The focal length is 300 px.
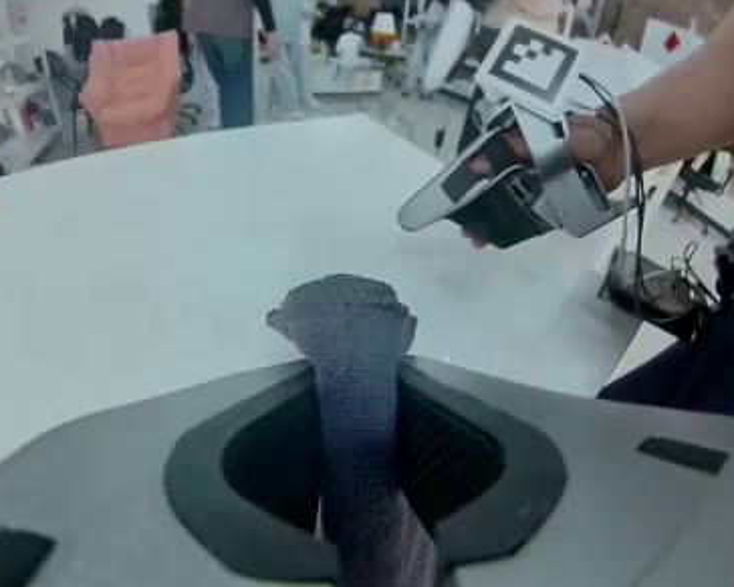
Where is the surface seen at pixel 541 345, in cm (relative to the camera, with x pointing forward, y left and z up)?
(27.0, -15.8, -5.4)

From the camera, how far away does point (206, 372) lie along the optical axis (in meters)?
0.219

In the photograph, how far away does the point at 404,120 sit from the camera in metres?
3.084

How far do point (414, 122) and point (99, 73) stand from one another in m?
3.066

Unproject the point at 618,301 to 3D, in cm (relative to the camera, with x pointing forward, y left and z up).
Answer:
(31.8, -29.6, -2.6)

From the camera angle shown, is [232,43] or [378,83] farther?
[378,83]

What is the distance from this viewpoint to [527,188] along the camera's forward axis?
0.238m

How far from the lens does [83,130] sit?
2.031m

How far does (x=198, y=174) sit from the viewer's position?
0.380 meters

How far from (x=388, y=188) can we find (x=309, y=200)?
0.394 feet

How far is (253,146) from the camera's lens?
453mm

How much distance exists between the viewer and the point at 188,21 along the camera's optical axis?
1.094 meters

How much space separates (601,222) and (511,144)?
91 millimetres

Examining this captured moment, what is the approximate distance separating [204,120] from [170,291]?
126.78 inches

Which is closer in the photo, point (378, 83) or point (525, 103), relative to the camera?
point (525, 103)

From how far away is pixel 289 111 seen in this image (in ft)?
9.336

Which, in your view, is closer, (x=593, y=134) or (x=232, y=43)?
(x=593, y=134)
